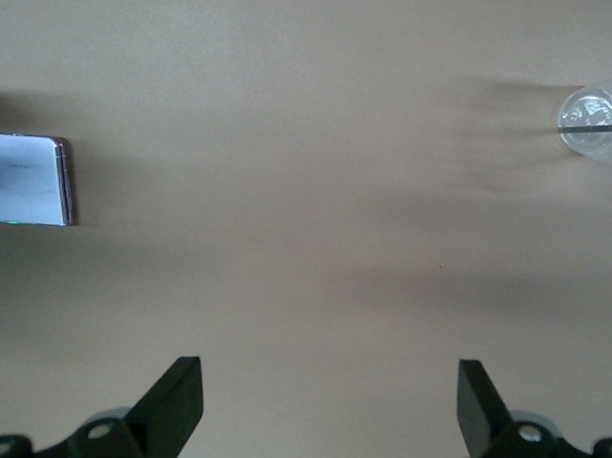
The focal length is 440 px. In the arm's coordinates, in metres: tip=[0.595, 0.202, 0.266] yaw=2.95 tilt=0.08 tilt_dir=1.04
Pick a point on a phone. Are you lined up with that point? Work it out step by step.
Phone: at (36, 196)
Where the gripper would land: (356, 221)
Error right in the picture ≈ -0.304 m
Error up in the picture ≈ 0.032 m
Picture right, in the arm's axes = (cos(yaw), sin(yaw)) = (cos(2.95), sin(2.95)) = (-0.982, 0.190)
Picture up, in the arm's axes = (-sin(yaw), cos(yaw)) = (-0.190, -0.982)
Move = error right × picture right + error up × picture up = -0.304 × (-0.982, 0.190) + 0.032 × (-0.190, -0.982) = (0.292, -0.089) m
Goal = tip + move = (0.595, 0.202) + (0.292, -0.089) = (0.887, 0.113) m
Distance to move = √(0.292² + (-0.089)²) = 0.305 m
Lined up (within 0.02 m)? 0.305 ≥ 0.02, so no
